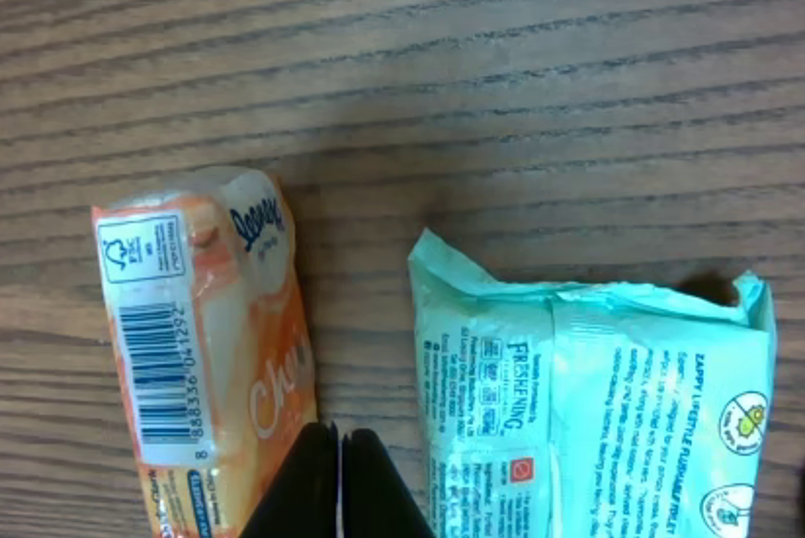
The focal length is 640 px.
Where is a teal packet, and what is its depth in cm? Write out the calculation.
Pixel: (596, 384)
Edge pixels: (421, 405), (768, 405)
Span in the image = 768 - 421 = 347 px
Physical span ~ 6.9 cm
Distance = focal length * physical span / span in the image = 640 * 6.9 / 347 = 12.7 cm
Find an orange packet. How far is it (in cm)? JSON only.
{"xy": [198, 239], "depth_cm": 10.8}
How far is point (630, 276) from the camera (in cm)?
15.2
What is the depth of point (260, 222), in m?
0.133
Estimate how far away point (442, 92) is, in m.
0.153
